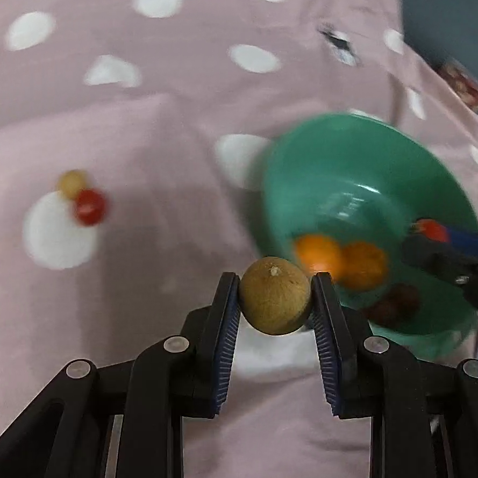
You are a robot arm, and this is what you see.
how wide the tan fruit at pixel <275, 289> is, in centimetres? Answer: about 2.4cm
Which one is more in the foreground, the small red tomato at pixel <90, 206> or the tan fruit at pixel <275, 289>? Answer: the tan fruit
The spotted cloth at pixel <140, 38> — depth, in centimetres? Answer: about 38.1cm
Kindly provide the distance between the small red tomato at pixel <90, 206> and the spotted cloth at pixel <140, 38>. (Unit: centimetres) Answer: about 27.3cm
